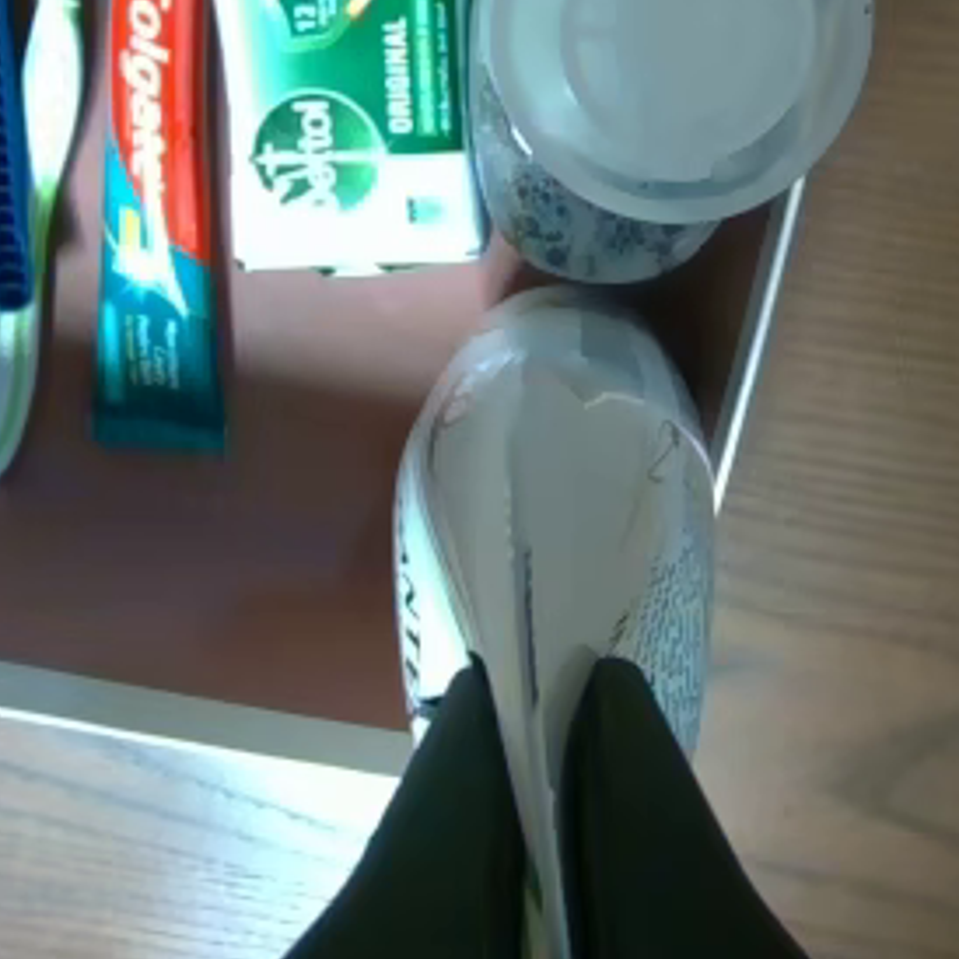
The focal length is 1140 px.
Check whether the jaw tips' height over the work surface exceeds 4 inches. yes
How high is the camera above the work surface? It's 10.8 inches up.
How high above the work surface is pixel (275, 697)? It's 3.0 inches up.
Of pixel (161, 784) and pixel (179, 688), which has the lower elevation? Pixel (161, 784) is lower.
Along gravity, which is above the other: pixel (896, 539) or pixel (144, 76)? Pixel (144, 76) is higher.
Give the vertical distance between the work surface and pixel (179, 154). It's 0.8 inches up.
